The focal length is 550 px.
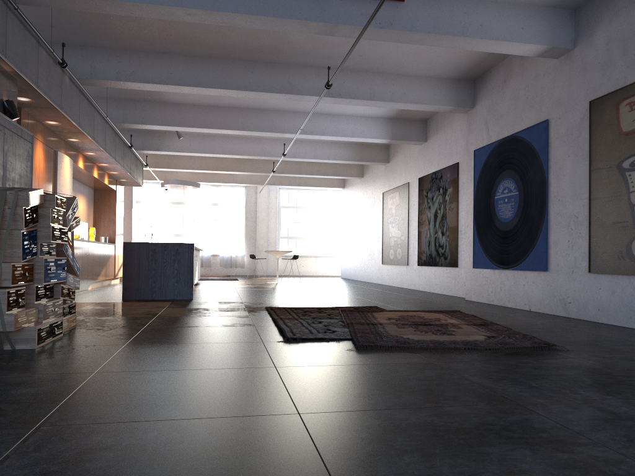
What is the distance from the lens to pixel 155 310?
738 centimetres

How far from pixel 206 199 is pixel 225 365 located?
1997 centimetres

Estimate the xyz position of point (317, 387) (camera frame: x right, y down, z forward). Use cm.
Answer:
(-13, 76, 304)

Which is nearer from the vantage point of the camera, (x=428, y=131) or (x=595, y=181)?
(x=595, y=181)

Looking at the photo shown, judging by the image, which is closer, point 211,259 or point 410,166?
point 410,166

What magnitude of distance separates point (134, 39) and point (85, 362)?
20.2 feet

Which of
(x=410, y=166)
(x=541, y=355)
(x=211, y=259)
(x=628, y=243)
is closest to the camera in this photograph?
(x=541, y=355)

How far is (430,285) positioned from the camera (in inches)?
487

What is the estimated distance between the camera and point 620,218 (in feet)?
20.4

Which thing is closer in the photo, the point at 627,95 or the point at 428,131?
the point at 627,95

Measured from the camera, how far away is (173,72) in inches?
346

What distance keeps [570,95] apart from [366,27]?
299cm

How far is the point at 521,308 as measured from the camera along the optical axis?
822cm

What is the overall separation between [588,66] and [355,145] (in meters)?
9.04

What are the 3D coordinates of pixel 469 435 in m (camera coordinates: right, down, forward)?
(0.52, 0.76, 2.24)

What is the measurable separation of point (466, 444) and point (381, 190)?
47.2 ft

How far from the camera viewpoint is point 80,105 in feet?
28.2

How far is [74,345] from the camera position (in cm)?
438

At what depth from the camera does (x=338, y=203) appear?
2429cm

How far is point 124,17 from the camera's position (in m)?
7.47

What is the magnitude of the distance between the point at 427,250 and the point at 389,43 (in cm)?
549

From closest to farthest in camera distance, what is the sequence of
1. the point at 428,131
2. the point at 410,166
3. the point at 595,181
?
the point at 595,181
the point at 428,131
the point at 410,166

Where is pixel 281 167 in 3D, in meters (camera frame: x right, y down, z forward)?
(-1.92, -2.68, 17.85)
